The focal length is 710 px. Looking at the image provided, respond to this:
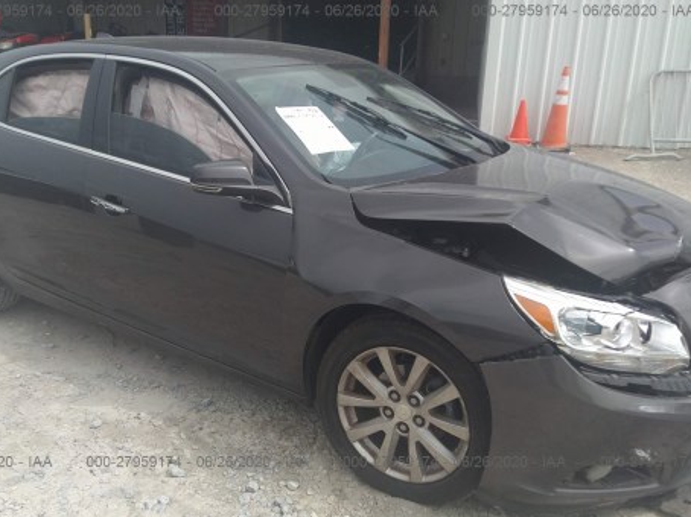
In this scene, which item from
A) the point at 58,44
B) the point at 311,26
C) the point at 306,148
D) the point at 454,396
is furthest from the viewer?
the point at 311,26

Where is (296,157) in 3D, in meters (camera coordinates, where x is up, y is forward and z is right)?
(0.40, 2.80, -0.20)

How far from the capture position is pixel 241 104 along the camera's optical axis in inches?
115

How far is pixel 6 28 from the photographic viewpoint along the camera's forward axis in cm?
1254

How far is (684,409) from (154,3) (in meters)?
16.7

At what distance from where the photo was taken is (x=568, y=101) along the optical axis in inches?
330

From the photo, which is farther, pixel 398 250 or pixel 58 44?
pixel 58 44

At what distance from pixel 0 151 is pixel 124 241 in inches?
40.2

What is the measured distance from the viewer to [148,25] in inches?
667

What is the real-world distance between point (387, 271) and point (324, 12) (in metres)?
15.1

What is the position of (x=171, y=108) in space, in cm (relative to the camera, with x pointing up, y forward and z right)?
(66, 312, -77)

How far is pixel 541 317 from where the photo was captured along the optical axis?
7.37 feet

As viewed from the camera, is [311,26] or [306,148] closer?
[306,148]

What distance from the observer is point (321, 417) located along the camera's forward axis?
2.79m

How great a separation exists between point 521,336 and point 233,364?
1290mm

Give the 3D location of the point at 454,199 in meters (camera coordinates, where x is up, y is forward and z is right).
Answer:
(0.21, 2.55, 0.39)

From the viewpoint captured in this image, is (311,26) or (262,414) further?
(311,26)

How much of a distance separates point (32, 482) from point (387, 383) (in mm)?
1450

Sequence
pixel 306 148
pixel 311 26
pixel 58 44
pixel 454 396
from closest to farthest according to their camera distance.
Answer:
1. pixel 454 396
2. pixel 306 148
3. pixel 58 44
4. pixel 311 26

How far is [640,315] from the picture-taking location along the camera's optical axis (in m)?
2.28

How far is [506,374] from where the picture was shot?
226 centimetres

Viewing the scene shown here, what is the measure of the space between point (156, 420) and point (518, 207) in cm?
185

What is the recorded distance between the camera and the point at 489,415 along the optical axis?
2.35m
